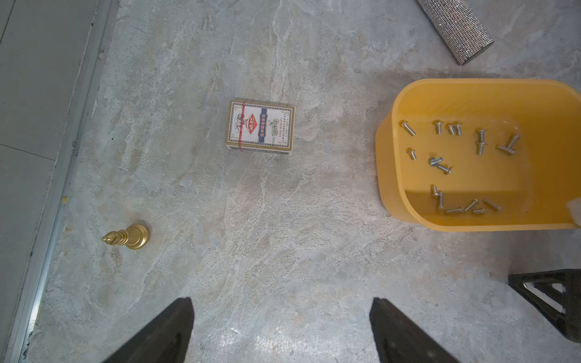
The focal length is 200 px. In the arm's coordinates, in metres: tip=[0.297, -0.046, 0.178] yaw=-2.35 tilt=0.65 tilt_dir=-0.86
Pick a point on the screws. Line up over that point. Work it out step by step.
Screws: at (433, 161)
Spot straight below the gripper: (275, 257)
Offset right in the picture ≈ 0.217 m
Offset up in the picture ≈ 0.117 m
Picture right, in the arm's axes = (cos(yaw), sin(yaw)) = (cos(-2.35), sin(-2.35)) = (-0.703, -0.711)
Picture up, in the arm's axes = (-sin(yaw), cos(yaw)) = (0.711, -0.703)
Move = offset right × picture right + offset up × picture up = 0.217 × (-0.703, -0.711) + 0.117 × (0.711, -0.703) = (-0.069, -0.237) m
Goal = tip + move = (0.297, -0.046) + (-0.069, -0.237) = (0.228, -0.283) m
Length of the move = √((-0.069)² + (-0.237)²) = 0.247 m
Lined up before the move (within 0.02 m)? 0.247 ≥ 0.02, so no
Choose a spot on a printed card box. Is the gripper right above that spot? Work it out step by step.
Printed card box: at (260, 127)
Spot straight below the gripper: (275, 257)
Offset right in the picture ≈ -0.022 m
Offset up in the picture ≈ 0.154 m
Picture right, in the arm's axes = (cos(yaw), sin(yaw)) = (cos(-2.35), sin(-2.35)) = (-0.703, -0.711)
Picture up, in the arm's axes = (-sin(yaw), cos(yaw)) = (0.711, -0.703)
Move = offset right × picture right + offset up × picture up = -0.022 × (-0.703, -0.711) + 0.154 × (0.711, -0.703) = (0.125, -0.093) m
Goal = tip + move = (0.297, -0.046) + (0.125, -0.093) = (0.422, -0.139) m
Length of the move = √(0.125² + (-0.093)²) = 0.156 m
Lined up (within 0.02 m)? 0.156 ≥ 0.02, so no
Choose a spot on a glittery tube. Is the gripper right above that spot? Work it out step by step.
Glittery tube: at (455, 28)
Spot straight below the gripper: (275, 257)
Offset right in the picture ≈ 0.252 m
Offset up in the picture ≈ 0.293 m
Picture right, in the arm's axes = (cos(yaw), sin(yaw)) = (cos(-2.35), sin(-2.35)) = (-0.703, -0.711)
Picture up, in the arm's axes = (-sin(yaw), cos(yaw)) = (0.711, -0.703)
Move = offset right × picture right + offset up × picture up = 0.252 × (-0.703, -0.711) + 0.293 × (0.711, -0.703) = (0.031, -0.385) m
Goal = tip + move = (0.297, -0.046) + (0.031, -0.385) = (0.328, -0.431) m
Length of the move = √(0.031² + (-0.385)²) = 0.386 m
Lined up (within 0.02 m)? 0.386 ≥ 0.02, so no
